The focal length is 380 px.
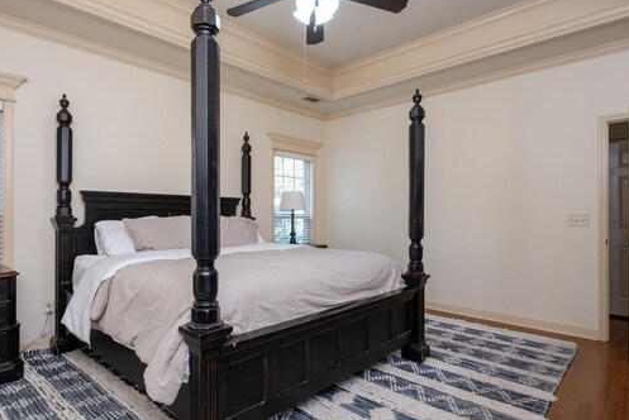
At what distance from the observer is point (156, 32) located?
129 inches

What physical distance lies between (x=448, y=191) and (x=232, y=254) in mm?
2895

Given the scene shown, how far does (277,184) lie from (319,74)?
154 centimetres

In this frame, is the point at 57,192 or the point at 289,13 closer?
the point at 57,192

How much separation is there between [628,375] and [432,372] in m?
1.44

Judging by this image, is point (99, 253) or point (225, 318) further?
point (99, 253)

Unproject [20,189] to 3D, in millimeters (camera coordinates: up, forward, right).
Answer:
(174, 2972, -2437)

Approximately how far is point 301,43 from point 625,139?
3878 millimetres

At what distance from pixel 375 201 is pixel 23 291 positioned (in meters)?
4.14

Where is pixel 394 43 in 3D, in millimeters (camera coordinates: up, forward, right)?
(1855, 4415, 868)

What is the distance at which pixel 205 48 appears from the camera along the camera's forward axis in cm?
162

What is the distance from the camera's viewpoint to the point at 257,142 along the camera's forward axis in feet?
16.2

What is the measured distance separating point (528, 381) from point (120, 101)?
13.6 feet

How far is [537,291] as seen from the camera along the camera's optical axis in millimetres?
4163

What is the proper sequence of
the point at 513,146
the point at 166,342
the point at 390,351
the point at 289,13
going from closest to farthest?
the point at 166,342
the point at 390,351
the point at 289,13
the point at 513,146

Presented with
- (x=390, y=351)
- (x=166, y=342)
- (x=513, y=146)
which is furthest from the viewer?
(x=513, y=146)

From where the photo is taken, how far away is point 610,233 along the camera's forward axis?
16.3ft

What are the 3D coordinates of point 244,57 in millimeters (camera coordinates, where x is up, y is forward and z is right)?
(1596, 3992, -742)

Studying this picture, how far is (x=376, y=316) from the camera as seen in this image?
9.28ft

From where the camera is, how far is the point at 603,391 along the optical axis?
273 cm

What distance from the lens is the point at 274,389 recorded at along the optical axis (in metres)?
2.04

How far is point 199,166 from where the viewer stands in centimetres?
161

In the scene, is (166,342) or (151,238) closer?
(166,342)
